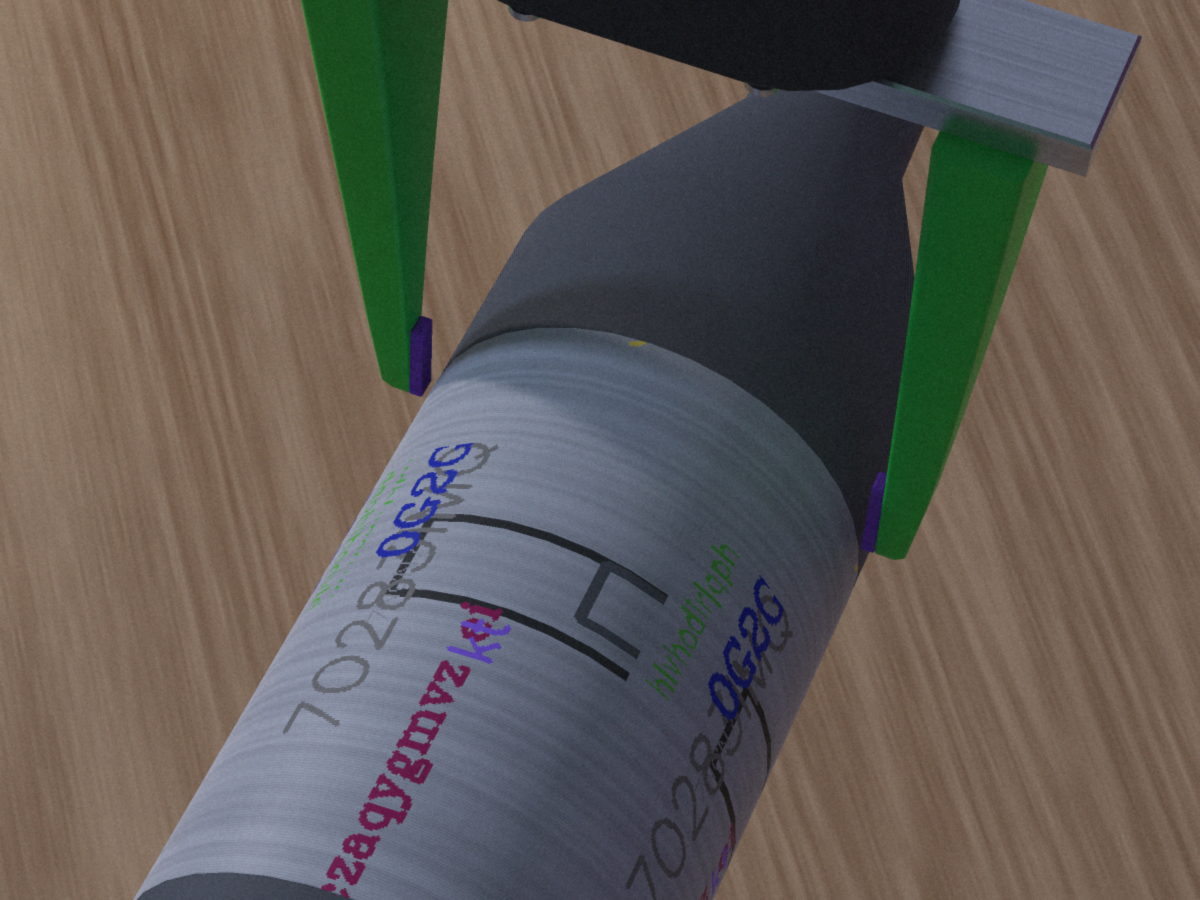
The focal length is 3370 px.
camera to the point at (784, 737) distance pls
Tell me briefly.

The depth of the point at (784, 737) is 52.5 cm.

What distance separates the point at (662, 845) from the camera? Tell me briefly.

The z-distance from the camera to the point at (662, 845) is 48.4 cm.

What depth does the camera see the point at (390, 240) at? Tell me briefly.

The point at (390, 240) has a depth from the camera of 51.8 cm.

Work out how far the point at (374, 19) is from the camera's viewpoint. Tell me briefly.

In camera coordinates, the point at (374, 19) has a depth of 47.2 cm.

